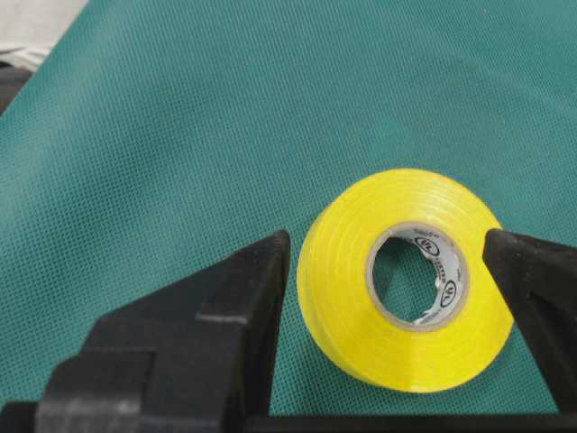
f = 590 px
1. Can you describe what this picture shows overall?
A roll of yellow tape lies flat on a dark teal fabric surface. Dark gripper fingers reach in from the bottom left and the right, on either side of the roll. A small pale and dark area is visible in the top left corner.
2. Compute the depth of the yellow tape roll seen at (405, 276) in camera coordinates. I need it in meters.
0.213 m
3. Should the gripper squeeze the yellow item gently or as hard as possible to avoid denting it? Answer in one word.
Gently
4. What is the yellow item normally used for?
It is normally used for wrapping, sealing or marking things, such as electrical wires.
